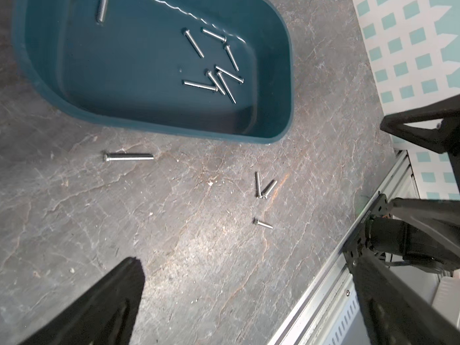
Prompt: After going 12 inches forward, am I still short of the teal storage box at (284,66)? (Y/N)
Response: N.

Prompt: How far vertically does the teal storage box sit from the gripper's forward line, in the gripper's own frame in inches? Use a full sentence.
Response: In the wrist view, the vertical jog that puts the tool tip in line with the teal storage box is 1.7 inches up.

Prompt: How much do the fingers need to go left or right to get in line with the teal storage box in inches? Use a full sentence.
Response: I need to move sideways to line up with the teal storage box, and the move is 2.0 inches right.

